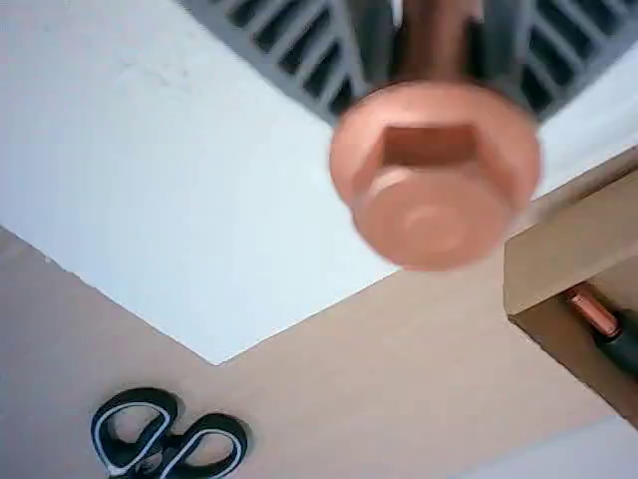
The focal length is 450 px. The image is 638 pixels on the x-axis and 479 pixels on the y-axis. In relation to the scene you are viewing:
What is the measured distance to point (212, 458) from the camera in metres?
0.266

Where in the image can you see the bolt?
(436,171)

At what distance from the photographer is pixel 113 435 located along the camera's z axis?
261 millimetres
